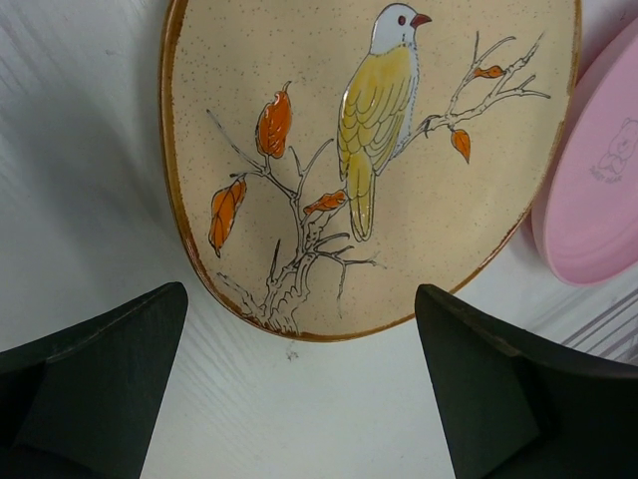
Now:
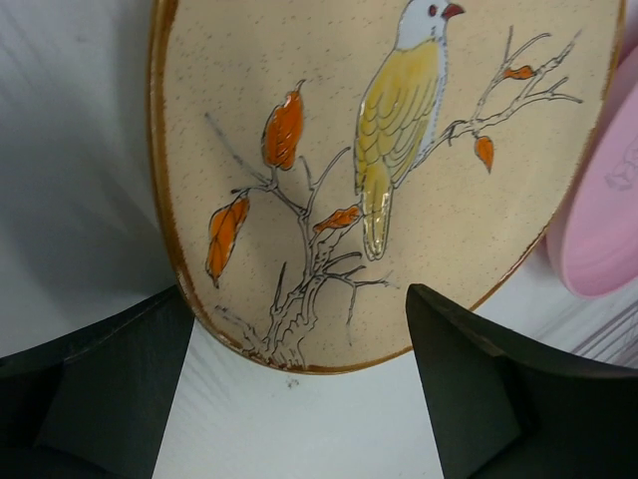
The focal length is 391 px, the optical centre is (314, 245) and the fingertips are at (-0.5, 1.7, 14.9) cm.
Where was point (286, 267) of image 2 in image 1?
[280, 244]
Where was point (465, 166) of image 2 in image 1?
[443, 156]
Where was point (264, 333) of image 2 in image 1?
[261, 301]
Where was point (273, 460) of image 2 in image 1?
[276, 428]
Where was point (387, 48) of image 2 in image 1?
[362, 53]
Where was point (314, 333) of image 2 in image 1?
[307, 304]
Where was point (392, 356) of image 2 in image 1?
[380, 329]
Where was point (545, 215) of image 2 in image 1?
[523, 202]
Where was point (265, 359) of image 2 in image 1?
[262, 324]
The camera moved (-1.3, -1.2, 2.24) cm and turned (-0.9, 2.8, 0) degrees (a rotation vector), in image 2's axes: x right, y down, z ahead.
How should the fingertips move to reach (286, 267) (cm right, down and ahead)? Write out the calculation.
Same point in image 1: (280, 244)
Lens distortion: small
Without the rotation = (280, 244) rotated by (0.9, -2.8, 0) degrees = (261, 238)
Shift in y = 238 - 267 = -29 px
Pixels from centre = 238 - 245 = -7 px
Depth = (focal length * move down - pixels from centre * move ahead) / shift = (391 * (-1.2) - (-7) * 2.24) / (-29) = (-469.2 - (-15.68)) / (-29) = -453.52 / (-29) = 15.6 cm
Right of the camera = (x - centre x) * depth / focal length = (286 - 314) * 15.6 / 391 = -1.1 cm
Down from the camera = (y - centre y) * depth / focal length = (267 - 245) * 15.6 / 391 = 0.9 cm
From the fingertips = (right, down, depth) - fingertips = (-1.1, 0.9, 15.6) - (-0.5, 1.7, 14.9) = (-0.6, -0.8, 0.7) cm
Between the fingers? maybe
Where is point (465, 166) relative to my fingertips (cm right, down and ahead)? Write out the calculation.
Same point in image 1: (443, 156)
Lens distortion: small
Without the rotation = (443, 156) rotated by (0.9, -2.8, 0) degrees = (423, 151)
Shift in x = 423 - 465 = -42 px
Pixels from centre = 423 - 314 = 109 px
Depth = (focal length * move right - pixels from centre * move ahead) / shift = (391 * (-1.3) - 109 * 2.24) / (-42) = (-508.3 - 244.16) / (-42) = -752.46 / (-42) = 17.9 cm
Right of the camera = (x - centre x) * depth / focal length = (465 - 314) * 17.9 / 391 = 6.9 cm
Down from the camera = (y - centre y) * depth / focal length = (166 - 245) * 17.9 / 391 = -3.6 cm
From the fingertips = (right, down, depth) - fingertips = (6.9, -3.6, 17.9) - (-0.5, 1.7, 14.9) = (7.4, -5.3, 3.0) cm
Between the fingers? no
